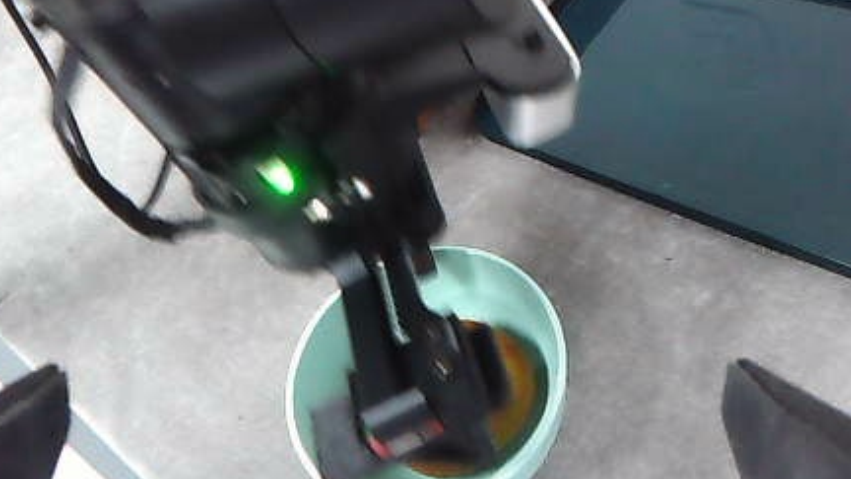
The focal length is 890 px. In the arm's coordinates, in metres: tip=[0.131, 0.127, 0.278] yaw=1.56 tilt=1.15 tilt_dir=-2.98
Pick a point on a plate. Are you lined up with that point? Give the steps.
Plate: pixel (773, 111)
Spot straight below the gripper: below the image
Offset right in the image ≈ 0.106 m
Offset up in the image ≈ 0.265 m
Image right, in the arm's axes = (cos(yaw), sin(yaw)) = (cos(1.56), sin(1.56)) = (0.011, 1.000)
Image up, in the arm's axes = (-sin(yaw), cos(yaw)) = (-1.000, 0.011)
Move = offset right * image right + offset up * image up = 0.106 * (0.011, 1.000) + 0.265 * (-1.000, 0.011) = (-0.264, 0.109) m
Target = tip + move = (0.131, 0.127) + (-0.264, 0.109) = (-0.133, 0.236) m
Distance to move = sqrt((-0.264)^2 + 0.109^2) = 0.286 m
Lined up (within 0.02 m)? 0.286 >= 0.02, so no
